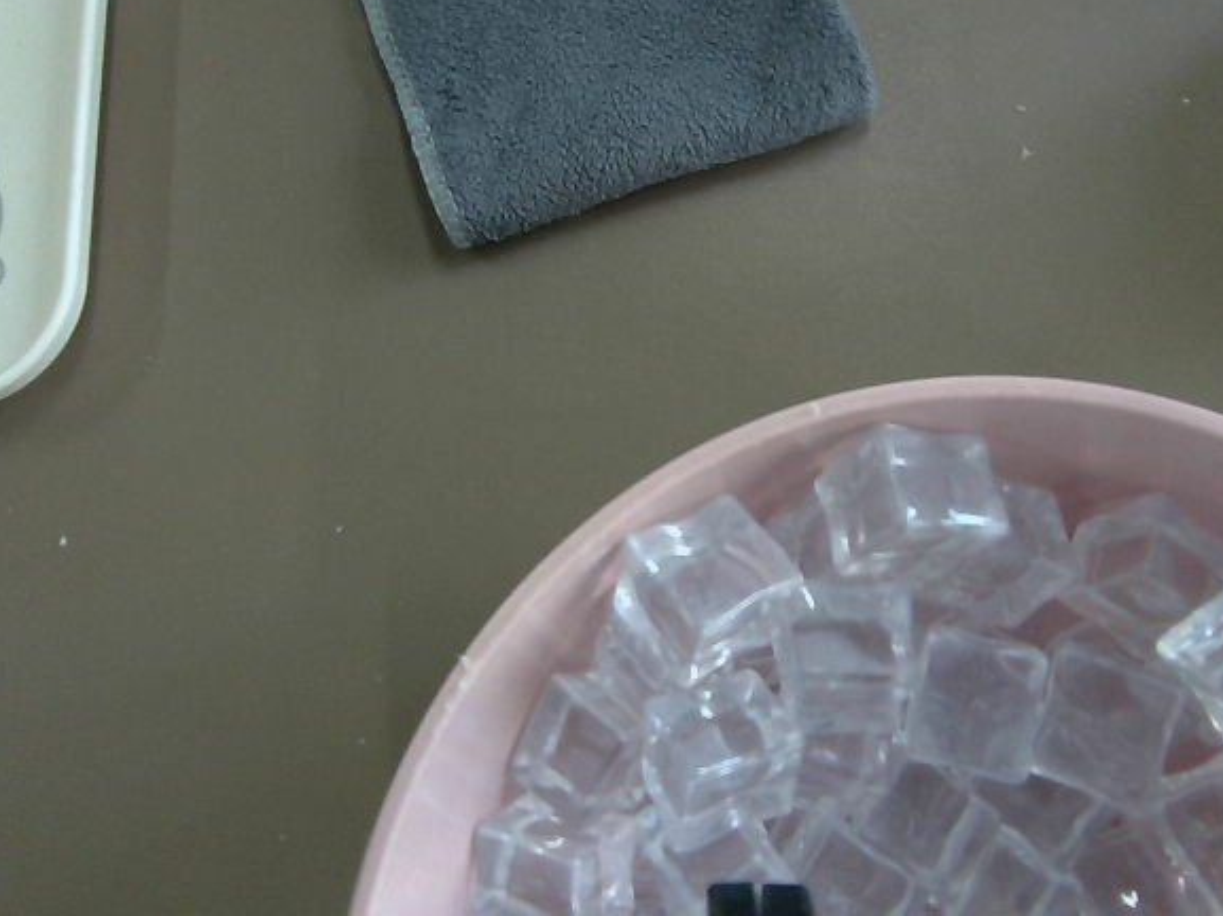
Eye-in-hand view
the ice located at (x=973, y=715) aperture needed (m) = 0.022
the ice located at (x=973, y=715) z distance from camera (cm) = 17.3
